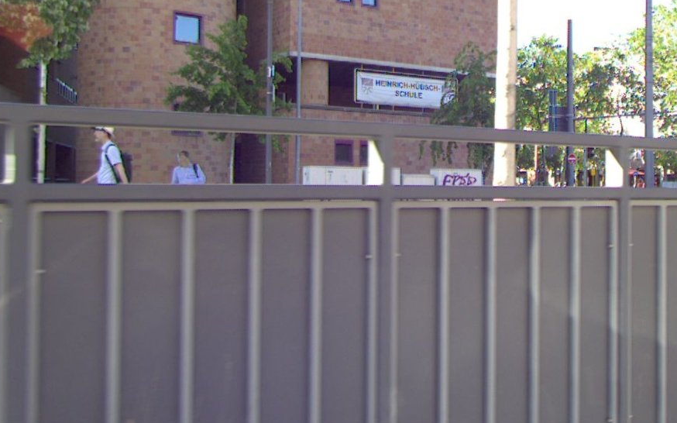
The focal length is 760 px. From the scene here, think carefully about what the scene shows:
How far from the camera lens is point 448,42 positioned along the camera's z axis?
3510 cm

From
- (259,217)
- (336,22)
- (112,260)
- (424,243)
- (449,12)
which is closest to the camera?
(112,260)

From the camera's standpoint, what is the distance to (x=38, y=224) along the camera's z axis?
12773mm

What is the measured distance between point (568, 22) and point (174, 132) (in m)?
28.6

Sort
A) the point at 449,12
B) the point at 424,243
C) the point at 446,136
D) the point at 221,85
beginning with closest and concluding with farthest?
1. the point at 424,243
2. the point at 221,85
3. the point at 446,136
4. the point at 449,12

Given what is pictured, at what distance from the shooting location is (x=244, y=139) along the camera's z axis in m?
35.7

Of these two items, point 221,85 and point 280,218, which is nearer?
point 280,218

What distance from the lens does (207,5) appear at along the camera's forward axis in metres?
30.1

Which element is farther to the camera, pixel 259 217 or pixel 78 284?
pixel 259 217

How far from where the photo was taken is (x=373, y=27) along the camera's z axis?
109 feet

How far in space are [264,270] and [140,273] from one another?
5.51ft

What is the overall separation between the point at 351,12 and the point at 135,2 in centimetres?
885

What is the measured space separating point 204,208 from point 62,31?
3.74m

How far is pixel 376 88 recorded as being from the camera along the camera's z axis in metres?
33.6

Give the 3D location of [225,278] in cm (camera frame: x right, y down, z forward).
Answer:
(-145, 83, 1025)

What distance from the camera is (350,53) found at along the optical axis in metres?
32.7

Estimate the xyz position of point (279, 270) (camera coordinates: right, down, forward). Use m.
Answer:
(-0.83, 0.82, 11.37)

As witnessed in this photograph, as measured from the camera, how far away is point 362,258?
1237 centimetres

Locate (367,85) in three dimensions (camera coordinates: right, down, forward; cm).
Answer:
(131, -531, 3337)

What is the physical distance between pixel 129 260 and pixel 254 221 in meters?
4.12

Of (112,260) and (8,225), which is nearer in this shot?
(112,260)

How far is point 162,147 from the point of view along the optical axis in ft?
96.5

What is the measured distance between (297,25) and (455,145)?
9.31 metres
